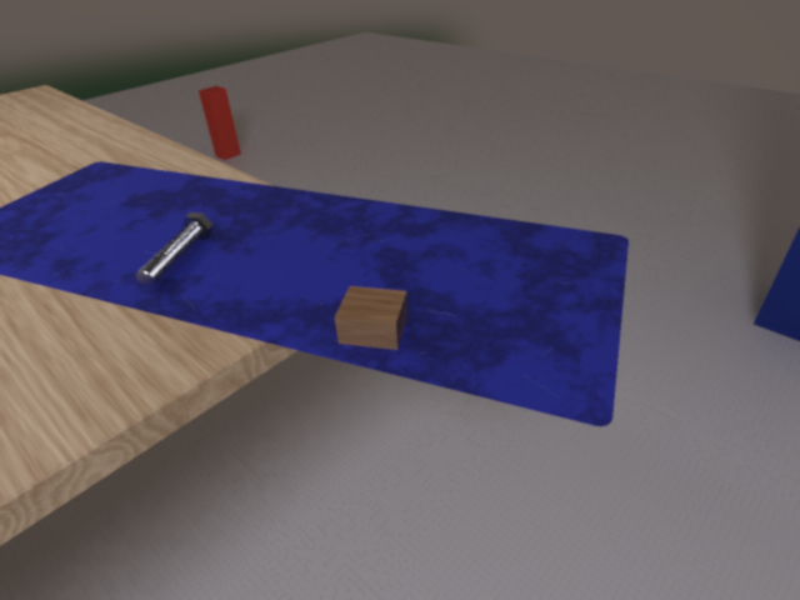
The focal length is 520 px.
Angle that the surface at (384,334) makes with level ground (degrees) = 90
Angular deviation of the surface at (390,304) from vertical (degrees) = 90
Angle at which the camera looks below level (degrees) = 37
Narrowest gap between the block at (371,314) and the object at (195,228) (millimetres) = 179
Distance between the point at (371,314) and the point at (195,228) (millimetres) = 238
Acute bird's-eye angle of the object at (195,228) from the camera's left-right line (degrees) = 78
